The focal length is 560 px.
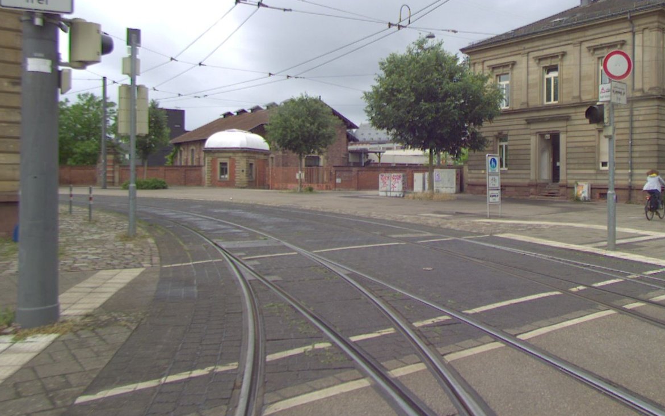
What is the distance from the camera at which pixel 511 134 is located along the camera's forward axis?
3455 cm

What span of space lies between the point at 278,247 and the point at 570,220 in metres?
11.3

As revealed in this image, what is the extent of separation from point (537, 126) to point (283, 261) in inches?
1055

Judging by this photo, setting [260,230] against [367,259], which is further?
[260,230]

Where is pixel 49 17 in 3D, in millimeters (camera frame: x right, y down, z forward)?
(-2577, -1679, 5283)

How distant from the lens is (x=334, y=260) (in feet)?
33.7

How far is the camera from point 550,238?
43.3 feet

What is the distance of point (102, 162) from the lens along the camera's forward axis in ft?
162

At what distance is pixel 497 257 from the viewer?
33.6 ft

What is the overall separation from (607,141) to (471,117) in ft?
24.7

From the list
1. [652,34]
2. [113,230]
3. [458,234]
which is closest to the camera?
[458,234]

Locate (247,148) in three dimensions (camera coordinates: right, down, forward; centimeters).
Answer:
(-755, -516, 5096)

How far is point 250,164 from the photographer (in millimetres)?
51629

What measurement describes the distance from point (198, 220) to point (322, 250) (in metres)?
9.52

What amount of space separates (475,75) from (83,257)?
1000 inches

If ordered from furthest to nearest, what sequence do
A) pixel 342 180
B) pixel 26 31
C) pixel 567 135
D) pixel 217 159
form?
pixel 217 159, pixel 342 180, pixel 567 135, pixel 26 31

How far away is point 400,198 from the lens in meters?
35.1

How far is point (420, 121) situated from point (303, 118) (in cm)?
1122

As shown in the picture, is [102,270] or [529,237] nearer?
[102,270]

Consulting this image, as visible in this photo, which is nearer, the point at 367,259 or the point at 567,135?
the point at 367,259

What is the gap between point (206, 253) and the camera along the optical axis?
1125cm

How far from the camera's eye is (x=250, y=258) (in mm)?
10602

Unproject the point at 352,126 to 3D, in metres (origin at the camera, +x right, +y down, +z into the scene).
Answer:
(2.85, -10.65, 76.00)
